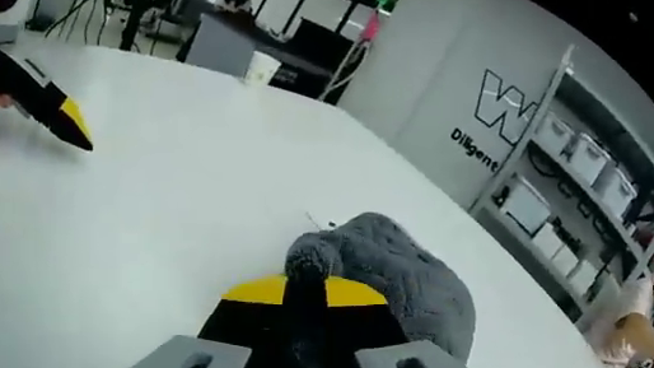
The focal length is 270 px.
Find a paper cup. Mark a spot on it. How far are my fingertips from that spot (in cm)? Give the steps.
Where the fingertips would meet: at (320, 263), depth ~ 12.8 cm
Paper cup: at (264, 65), depth ~ 59.9 cm
Forward = object depth - fingertip depth = 59.9 - 12.8 = 47.1 cm
Right of the fingertips ~ -9.0 cm
Down from the fingertips ~ -25.9 cm
Total distance = sqrt(forward**2 + right**2 + down**2) = sqrt(47.1**2 + (-9.0)**2 + (-25.9)**2) = 54.5 cm
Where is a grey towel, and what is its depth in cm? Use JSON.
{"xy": [368, 250], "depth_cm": 15.8}
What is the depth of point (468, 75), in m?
2.03
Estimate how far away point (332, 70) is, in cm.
271.2
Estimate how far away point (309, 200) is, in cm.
33.2
